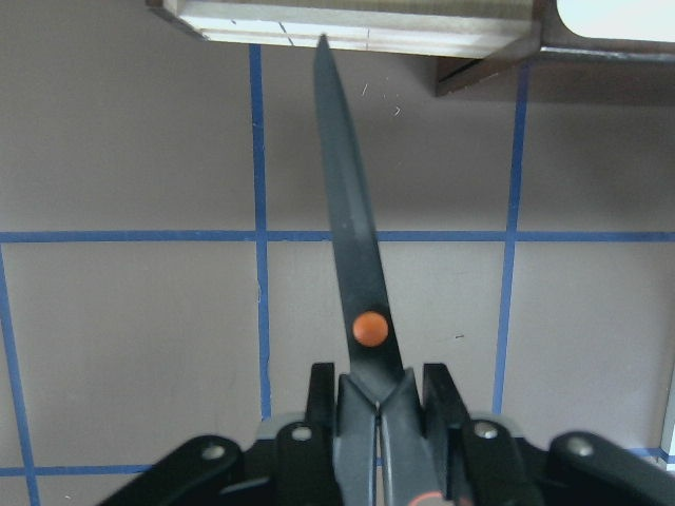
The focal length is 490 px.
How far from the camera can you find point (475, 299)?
0.478 m

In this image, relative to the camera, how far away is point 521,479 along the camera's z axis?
0.296 feet

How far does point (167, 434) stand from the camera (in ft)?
1.579

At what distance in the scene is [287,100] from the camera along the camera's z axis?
0.435 metres

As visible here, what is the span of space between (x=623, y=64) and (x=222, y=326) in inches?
14.87

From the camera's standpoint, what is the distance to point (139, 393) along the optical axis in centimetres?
47.3

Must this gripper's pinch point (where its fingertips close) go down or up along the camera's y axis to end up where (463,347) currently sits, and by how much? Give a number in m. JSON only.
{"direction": "down", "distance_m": 0.037}

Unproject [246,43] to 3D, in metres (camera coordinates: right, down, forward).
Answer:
(-0.084, -0.182, 0.425)

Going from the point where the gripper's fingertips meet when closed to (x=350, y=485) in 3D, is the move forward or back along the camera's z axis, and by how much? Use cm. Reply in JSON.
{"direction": "back", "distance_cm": 2.5}

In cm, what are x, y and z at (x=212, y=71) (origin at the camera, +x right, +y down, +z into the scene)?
(-11.4, -15.8, 42.7)

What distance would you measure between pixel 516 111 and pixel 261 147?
236 millimetres

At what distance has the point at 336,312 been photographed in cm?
47.0

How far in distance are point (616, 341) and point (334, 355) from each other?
0.286 metres

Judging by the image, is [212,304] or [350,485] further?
[212,304]

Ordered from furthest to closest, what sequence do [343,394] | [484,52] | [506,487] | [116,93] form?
1. [116,93]
2. [484,52]
3. [343,394]
4. [506,487]

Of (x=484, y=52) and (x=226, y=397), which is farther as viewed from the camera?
(x=226, y=397)

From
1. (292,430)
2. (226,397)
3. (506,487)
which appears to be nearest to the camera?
(506,487)

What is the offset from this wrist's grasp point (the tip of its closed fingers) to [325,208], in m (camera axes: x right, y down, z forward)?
(-0.028, -0.099, 0.293)

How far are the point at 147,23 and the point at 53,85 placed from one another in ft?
0.321

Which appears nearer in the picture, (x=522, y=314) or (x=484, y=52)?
(x=484, y=52)

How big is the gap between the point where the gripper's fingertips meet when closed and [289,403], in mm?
341

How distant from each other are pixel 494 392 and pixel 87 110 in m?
0.468

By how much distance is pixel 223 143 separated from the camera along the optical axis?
43.8 centimetres

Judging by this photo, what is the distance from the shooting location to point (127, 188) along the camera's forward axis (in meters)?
0.440

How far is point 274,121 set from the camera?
1.435ft

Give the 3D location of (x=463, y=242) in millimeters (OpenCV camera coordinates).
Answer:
(116, -8, 467)

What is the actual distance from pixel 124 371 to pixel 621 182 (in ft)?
1.673
